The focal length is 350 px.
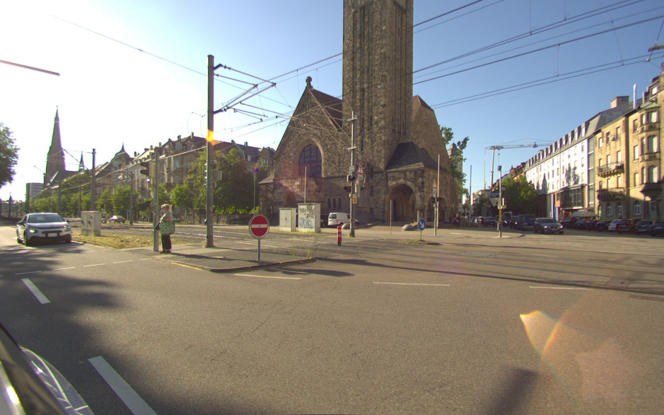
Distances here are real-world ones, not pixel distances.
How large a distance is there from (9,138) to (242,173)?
57.0 meters

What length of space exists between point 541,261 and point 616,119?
66.0m

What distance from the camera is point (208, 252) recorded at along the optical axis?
39.8ft

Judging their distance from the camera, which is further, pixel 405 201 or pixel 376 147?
pixel 405 201

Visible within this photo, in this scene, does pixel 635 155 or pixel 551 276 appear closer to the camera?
pixel 551 276

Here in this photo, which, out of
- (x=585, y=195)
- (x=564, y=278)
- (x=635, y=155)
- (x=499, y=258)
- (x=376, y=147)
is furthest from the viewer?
(x=585, y=195)

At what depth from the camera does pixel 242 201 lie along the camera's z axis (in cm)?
5749

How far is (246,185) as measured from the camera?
56443mm

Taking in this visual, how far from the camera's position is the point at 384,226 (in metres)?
41.5

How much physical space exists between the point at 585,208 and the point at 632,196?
14813 mm

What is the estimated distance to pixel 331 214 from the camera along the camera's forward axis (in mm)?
41476

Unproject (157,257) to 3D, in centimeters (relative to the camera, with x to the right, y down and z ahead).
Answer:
(-532, 156, 1087)

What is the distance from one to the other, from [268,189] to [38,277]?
169 ft

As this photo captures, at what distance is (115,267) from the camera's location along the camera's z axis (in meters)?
9.06

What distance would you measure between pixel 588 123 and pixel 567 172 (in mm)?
11886

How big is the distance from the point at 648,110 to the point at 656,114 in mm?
992

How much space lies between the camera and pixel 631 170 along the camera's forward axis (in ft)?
155

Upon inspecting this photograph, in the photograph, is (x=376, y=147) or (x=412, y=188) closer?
(x=412, y=188)

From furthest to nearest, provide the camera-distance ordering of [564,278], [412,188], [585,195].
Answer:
[585,195] > [412,188] > [564,278]

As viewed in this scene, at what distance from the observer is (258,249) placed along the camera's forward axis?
13.4 metres

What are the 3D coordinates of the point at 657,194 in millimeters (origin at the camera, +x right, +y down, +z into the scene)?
(39523, -1355, 41203)

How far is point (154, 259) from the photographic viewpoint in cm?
1047

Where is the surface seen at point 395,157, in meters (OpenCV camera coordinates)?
(8.73, -5.99, 43.85)
